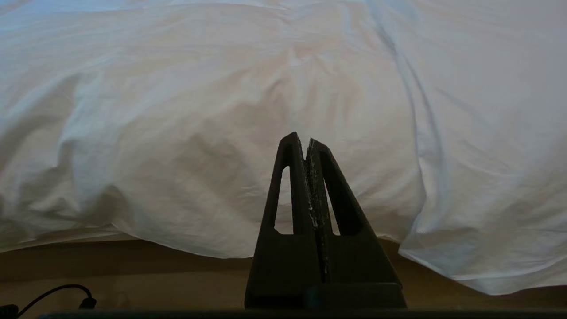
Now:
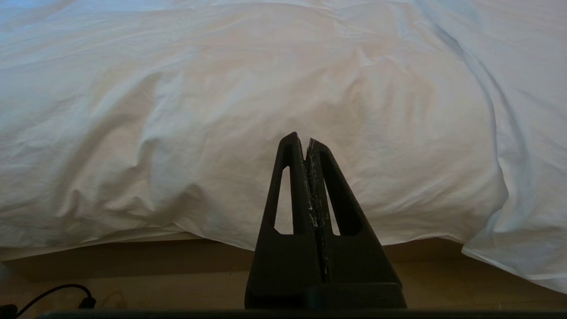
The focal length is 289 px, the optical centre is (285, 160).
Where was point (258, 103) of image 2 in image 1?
[174, 104]
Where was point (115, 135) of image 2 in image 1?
[35, 137]
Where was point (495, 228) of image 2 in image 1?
[417, 229]
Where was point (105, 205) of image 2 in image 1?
[30, 206]
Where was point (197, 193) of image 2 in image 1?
[118, 194]
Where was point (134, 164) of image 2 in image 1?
[54, 165]
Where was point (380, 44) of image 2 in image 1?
[316, 43]
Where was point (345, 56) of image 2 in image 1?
[273, 57]
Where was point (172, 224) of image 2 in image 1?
[111, 224]
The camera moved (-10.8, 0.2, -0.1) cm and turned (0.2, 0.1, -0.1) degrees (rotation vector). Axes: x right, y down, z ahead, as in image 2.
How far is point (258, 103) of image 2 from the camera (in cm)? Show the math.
Same point in image 1: (174, 104)
Lens distortion: small
Without the rotation = (174, 104) rotated by (-0.2, -0.1, 0.1) degrees = (174, 105)
Shift in x = 174 − 258 = -84 px
Pixels from centre = 174 − 285 = -111 px
Depth = (focal length × move right − pixels from centre × move ahead) / shift = (289 × (-10.8) − (-111) × (-0.1)) / (-84) = (-3121.2 − 11.1) / (-84) = -3132.3 / (-84) = 37.3 cm
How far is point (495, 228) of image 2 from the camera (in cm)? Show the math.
Same point in image 1: (417, 229)
Lens distortion: small
Without the rotation = (417, 229) rotated by (-0.2, -0.1, 0.1) degrees = (416, 230)
Shift in x = 416 − 495 = -79 px
Pixels from centre = 416 − 285 = 131 px
Depth = (focal length × move right − pixels from centre × move ahead) / shift = (289 × (-10.8) − 131 × (-0.1)) / (-79) = (-3121.2 − (-13.1)) / (-79) = -3108.1 / (-79) = 39.3 cm
